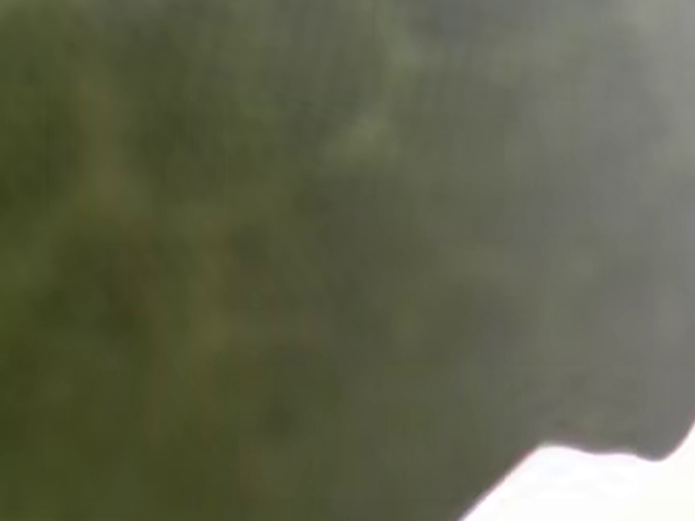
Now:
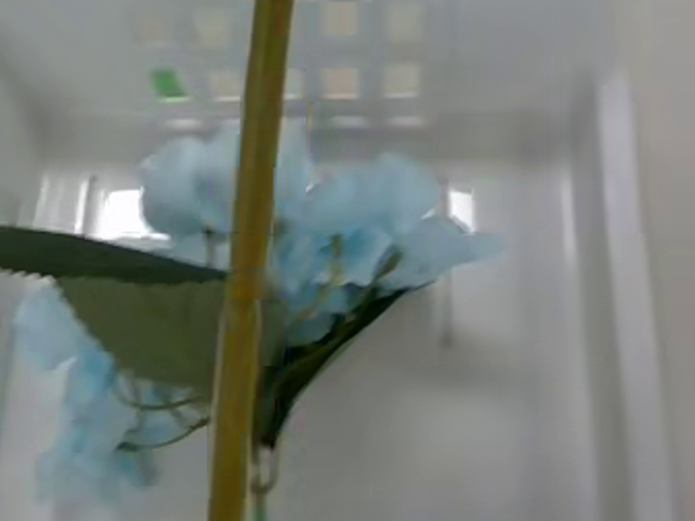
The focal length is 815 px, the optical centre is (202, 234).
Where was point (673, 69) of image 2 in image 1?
out of view
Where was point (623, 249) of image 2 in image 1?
out of view
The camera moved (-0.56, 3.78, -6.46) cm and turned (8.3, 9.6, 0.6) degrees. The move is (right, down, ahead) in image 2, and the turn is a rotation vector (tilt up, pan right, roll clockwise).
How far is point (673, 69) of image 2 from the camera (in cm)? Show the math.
In image 1: out of view, so can't triangulate
Estimated depth ~ 35.7 cm
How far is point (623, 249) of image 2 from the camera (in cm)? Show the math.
In image 1: out of view, so can't triangulate
Estimated depth ~ 29.6 cm
